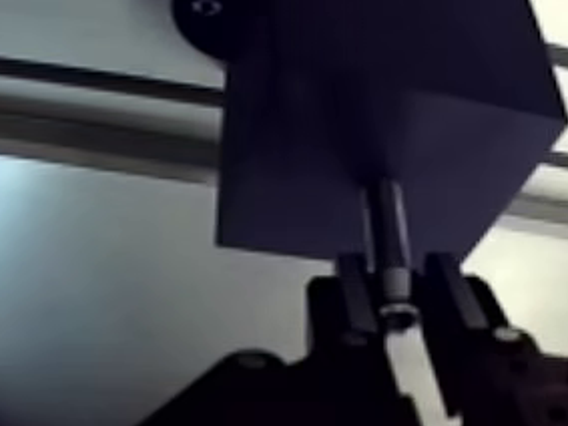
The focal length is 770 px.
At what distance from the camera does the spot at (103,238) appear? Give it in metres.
0.317 metres
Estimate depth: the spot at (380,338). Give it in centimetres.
13.9 centimetres
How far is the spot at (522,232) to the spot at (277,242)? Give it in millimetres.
145 millimetres
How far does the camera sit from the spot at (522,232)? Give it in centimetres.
31.6 centimetres
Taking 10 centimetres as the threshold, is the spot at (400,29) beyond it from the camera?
Yes
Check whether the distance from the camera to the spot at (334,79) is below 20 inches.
Yes
